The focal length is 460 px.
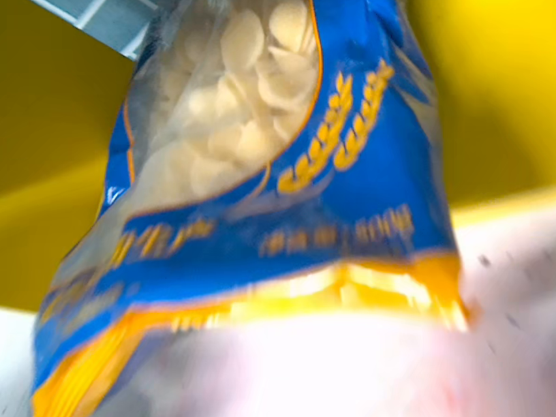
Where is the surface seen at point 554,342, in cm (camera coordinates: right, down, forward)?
(7.5, 3.5, 11.2)

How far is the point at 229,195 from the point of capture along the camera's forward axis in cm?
14.4

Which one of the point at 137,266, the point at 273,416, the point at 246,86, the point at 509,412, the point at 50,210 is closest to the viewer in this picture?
the point at 509,412

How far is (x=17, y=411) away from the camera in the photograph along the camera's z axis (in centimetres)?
40.2

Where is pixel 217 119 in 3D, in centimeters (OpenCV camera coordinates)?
(-1.8, -2.8, 16.8)

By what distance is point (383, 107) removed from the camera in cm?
11.8

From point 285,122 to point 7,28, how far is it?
0.967 feet

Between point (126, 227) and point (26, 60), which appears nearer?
point (126, 227)

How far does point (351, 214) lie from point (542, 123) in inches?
2.71

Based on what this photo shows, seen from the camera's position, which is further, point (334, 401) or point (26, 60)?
point (26, 60)

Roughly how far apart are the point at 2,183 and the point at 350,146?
28.3 centimetres

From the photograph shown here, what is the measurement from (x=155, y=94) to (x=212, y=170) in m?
0.080

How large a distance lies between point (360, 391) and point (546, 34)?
0.128 metres

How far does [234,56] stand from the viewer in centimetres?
17.2

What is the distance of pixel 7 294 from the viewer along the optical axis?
336 mm

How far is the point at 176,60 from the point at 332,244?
0.143 meters

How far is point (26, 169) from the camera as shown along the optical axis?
0.343 m

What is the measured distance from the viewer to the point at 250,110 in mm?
158

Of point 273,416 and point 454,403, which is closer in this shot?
point 454,403

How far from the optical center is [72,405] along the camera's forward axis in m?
0.156

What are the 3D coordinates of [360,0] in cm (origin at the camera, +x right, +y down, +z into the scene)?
(2.6, -6.0, 14.1)

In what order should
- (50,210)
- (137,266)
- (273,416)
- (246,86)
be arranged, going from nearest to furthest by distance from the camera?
(137,266) < (246,86) < (273,416) < (50,210)

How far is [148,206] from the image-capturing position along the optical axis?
0.542ft
